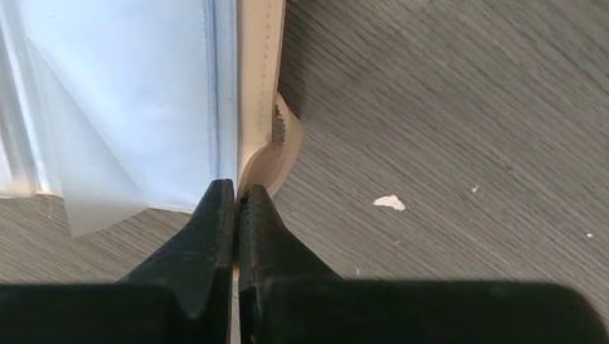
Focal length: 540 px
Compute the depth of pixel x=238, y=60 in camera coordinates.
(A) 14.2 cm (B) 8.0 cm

A

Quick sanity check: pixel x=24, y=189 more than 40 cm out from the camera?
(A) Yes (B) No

B

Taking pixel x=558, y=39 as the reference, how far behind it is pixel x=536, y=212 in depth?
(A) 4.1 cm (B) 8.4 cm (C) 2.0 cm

A

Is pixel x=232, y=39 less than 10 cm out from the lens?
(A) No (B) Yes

A

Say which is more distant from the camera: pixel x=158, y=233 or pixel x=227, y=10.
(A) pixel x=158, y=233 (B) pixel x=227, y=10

A

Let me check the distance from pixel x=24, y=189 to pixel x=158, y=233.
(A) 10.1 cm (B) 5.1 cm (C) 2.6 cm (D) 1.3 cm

B

